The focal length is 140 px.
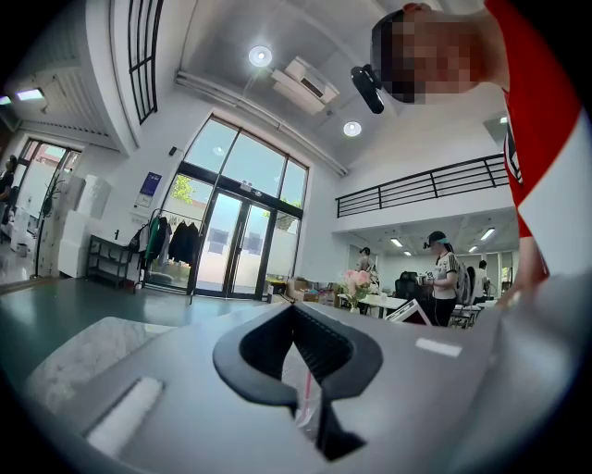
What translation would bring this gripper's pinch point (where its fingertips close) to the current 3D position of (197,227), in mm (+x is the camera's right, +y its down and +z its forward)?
(-1913, -201, 2354)

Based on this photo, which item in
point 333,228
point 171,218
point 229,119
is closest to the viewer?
point 171,218

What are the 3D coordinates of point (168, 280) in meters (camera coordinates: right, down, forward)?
(-2.417, 0.902, 2.108)

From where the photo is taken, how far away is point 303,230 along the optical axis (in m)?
4.00

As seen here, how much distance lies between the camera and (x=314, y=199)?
4247mm

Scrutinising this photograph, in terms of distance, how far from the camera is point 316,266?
4.08 meters

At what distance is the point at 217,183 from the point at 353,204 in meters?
3.94

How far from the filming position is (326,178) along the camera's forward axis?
4647 mm

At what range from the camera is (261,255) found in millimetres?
3383

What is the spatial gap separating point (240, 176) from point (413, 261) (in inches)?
302.97

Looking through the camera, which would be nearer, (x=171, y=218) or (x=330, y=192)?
(x=171, y=218)

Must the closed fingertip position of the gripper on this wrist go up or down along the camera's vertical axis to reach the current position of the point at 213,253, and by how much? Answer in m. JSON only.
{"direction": "down", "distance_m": 0.339}

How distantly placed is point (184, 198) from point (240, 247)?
158.6 cm

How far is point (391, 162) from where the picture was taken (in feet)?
11.11

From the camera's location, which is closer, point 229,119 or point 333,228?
point 229,119

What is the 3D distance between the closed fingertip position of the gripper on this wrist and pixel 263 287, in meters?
3.50

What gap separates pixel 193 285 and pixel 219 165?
269.6 cm

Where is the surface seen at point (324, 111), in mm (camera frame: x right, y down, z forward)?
(967, -3848, 3467)

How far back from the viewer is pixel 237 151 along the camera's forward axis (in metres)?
3.14

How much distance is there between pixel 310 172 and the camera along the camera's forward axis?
4.43 metres

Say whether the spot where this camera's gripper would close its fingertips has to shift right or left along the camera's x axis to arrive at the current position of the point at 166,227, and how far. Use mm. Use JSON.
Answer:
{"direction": "left", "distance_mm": 2091}

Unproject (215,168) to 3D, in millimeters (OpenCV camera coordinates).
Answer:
(-1763, -1504, 2782)

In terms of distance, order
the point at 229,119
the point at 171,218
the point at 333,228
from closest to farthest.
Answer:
the point at 171,218 < the point at 229,119 < the point at 333,228

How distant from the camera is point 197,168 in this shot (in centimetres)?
248.6

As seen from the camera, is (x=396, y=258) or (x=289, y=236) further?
(x=396, y=258)

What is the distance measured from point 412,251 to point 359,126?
228.26 inches

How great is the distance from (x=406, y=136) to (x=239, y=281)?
6.20 meters
